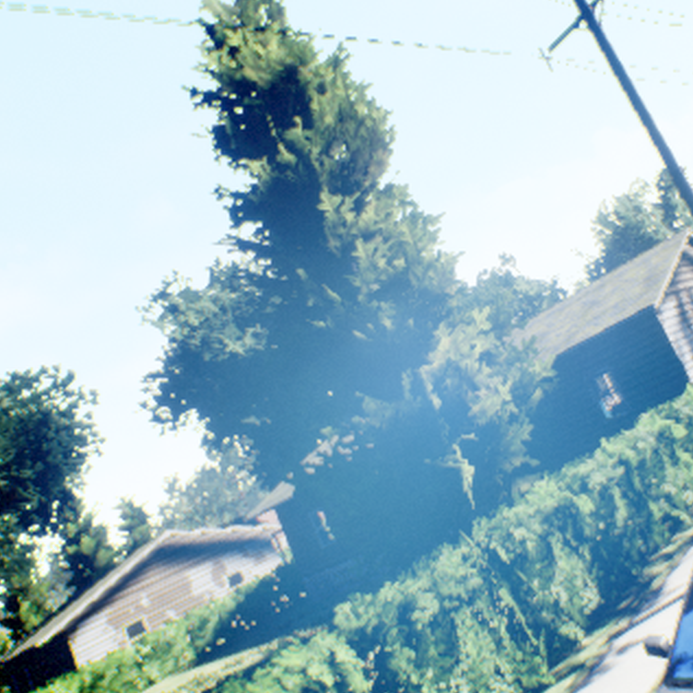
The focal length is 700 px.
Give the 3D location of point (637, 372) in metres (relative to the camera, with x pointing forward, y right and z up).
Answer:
(19.90, 8.74, -0.79)

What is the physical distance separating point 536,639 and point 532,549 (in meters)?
1.14

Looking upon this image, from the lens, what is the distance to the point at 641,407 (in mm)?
19968

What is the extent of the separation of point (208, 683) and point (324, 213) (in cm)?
1539

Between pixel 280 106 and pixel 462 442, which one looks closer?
pixel 462 442

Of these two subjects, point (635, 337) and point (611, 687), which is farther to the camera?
point (635, 337)

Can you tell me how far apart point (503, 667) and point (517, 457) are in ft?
33.9

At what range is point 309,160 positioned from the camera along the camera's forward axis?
21.4 meters

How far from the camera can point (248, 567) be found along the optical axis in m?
38.8

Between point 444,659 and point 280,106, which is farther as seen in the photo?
point 280,106

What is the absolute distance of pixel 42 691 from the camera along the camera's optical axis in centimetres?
2915

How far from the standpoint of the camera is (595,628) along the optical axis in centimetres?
997

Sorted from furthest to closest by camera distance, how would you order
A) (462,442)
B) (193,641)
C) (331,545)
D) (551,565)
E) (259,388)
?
(259,388), (193,641), (331,545), (462,442), (551,565)

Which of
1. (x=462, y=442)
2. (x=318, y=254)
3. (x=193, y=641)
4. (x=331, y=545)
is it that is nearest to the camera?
(x=462, y=442)

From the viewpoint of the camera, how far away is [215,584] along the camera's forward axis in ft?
124

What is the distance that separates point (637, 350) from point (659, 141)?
1054 centimetres

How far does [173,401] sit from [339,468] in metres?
28.4

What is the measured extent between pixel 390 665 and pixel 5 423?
36121 millimetres

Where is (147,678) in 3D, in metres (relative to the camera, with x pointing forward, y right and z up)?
(31.42, -7.78, -13.49)

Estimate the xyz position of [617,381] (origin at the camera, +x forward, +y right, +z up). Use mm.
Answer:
(20378, 8303, -1070)

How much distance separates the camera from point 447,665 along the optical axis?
25.6 ft

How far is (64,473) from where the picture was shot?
42.9 meters

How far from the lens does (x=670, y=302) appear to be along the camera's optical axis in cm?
2030
